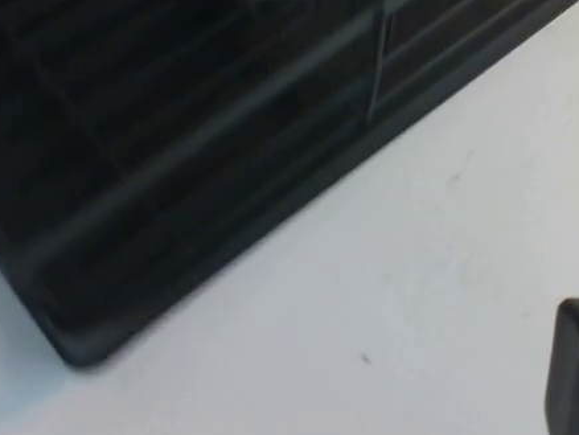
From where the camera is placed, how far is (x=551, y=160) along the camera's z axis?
1.478ft

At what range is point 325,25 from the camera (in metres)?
0.49

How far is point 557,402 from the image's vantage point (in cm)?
11.5

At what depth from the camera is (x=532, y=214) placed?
1.436ft

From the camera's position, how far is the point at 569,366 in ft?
0.35

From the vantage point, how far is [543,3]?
48.3cm

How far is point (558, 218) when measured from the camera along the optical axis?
43.5cm
